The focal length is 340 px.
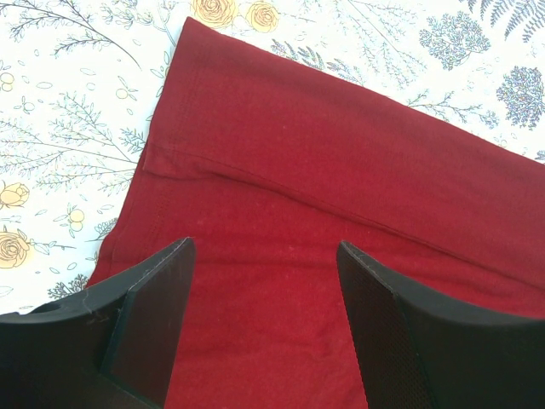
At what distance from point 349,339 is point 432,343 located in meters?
0.233

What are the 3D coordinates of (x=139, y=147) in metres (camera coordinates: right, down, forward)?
(-0.096, -0.045, 0.253)

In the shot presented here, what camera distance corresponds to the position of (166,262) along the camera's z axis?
0.113 metres

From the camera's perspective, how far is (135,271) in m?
0.103

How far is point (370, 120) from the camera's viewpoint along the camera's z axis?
28.0cm

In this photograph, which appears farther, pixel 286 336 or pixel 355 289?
pixel 286 336

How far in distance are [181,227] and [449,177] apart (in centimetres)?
23.3

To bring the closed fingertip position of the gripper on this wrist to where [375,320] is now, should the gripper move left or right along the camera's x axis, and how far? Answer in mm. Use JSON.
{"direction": "right", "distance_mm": 33}

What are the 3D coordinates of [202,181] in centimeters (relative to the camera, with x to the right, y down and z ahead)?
(-4.9, -2.0, 25.7)

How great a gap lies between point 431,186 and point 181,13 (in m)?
0.251

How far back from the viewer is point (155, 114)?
0.246 m

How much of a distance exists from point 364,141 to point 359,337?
0.200m

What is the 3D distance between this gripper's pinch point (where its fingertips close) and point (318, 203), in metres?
0.129

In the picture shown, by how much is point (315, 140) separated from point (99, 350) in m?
0.231

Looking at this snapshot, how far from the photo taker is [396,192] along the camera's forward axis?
11.06 inches

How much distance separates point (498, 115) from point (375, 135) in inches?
5.35

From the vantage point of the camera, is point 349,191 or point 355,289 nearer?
point 355,289

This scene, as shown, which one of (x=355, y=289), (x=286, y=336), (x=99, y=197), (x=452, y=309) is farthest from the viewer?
(x=286, y=336)

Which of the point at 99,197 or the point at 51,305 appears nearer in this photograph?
the point at 51,305

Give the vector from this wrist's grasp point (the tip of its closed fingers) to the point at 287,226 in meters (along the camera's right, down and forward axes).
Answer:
(0.019, -0.003, 0.119)

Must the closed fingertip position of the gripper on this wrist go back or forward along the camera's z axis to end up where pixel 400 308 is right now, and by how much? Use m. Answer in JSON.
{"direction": "back", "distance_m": 0.071}

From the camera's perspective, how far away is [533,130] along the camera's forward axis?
1.051ft

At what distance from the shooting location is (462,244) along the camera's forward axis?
29.1cm

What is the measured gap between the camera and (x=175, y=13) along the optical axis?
0.259m

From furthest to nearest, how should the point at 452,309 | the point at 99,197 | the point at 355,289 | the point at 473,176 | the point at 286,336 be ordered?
the point at 473,176 → the point at 286,336 → the point at 99,197 → the point at 355,289 → the point at 452,309

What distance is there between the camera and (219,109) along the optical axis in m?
0.257

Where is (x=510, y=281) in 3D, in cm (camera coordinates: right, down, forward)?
(22.6, 6.8, 30.5)
